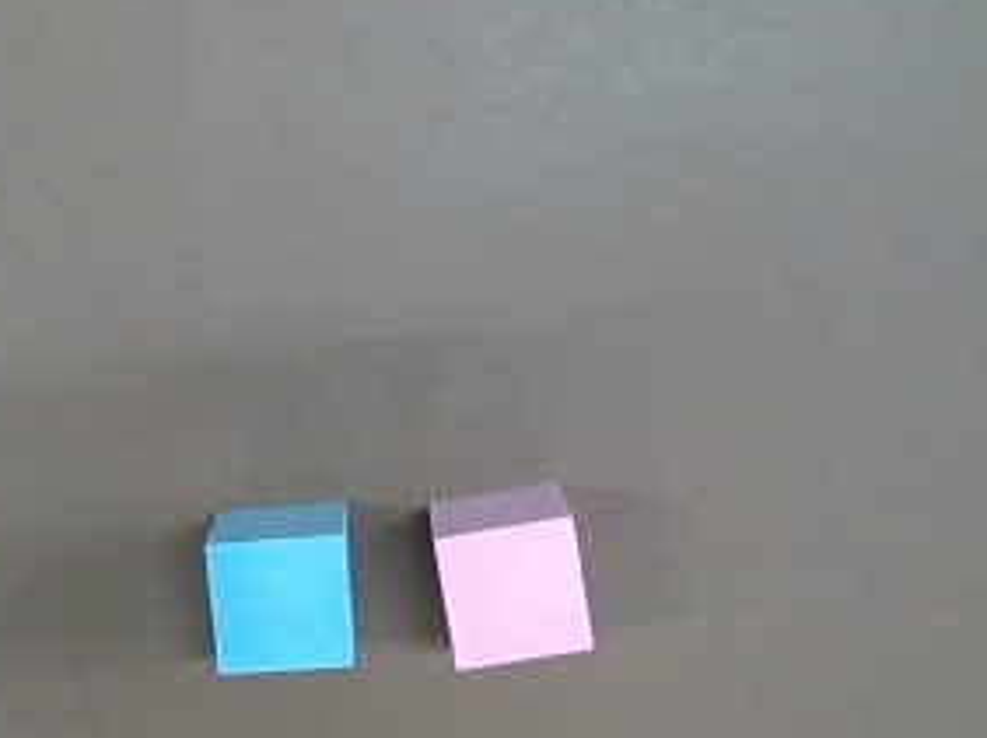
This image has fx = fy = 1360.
Prompt: Suppose you trimmed away the left half of the picture. Would most of the blue block located at (278, 561) remain?
Response: no

Prompt: Where should a highlight box go to cover the blue block located at (278, 561), right or left?
Response: left

